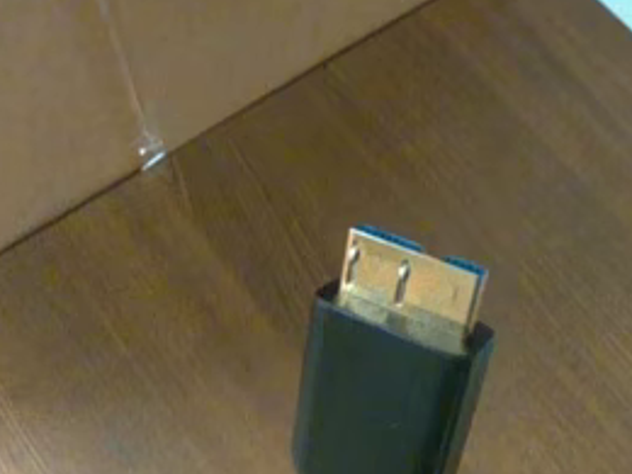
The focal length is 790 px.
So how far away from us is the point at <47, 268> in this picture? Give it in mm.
Approximately 609 millimetres.
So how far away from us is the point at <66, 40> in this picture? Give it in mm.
Approximately 504 millimetres.
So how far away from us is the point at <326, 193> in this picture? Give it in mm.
Approximately 639 millimetres.
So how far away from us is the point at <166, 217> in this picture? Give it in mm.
Approximately 629 millimetres.
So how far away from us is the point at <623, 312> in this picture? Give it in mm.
Approximately 591 millimetres.
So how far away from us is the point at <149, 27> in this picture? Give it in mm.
Approximately 539 millimetres.
